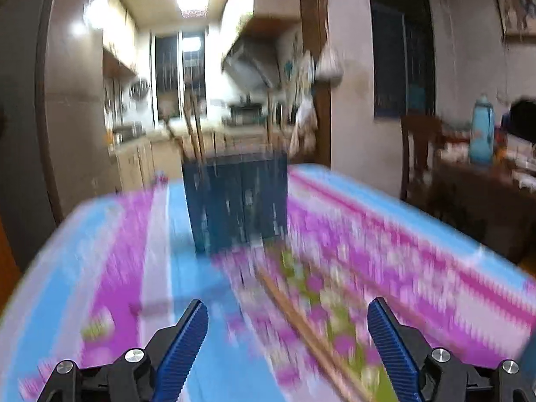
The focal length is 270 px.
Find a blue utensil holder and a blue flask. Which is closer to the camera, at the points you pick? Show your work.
Blue utensil holder: at (235, 194), depth ~ 34.1 cm
Blue flask: at (482, 115), depth ~ 93.8 cm
Depths: 34.1 < 93.8
Closer: blue utensil holder
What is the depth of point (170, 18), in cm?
227.5
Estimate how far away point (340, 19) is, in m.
1.29
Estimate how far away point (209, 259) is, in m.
0.36
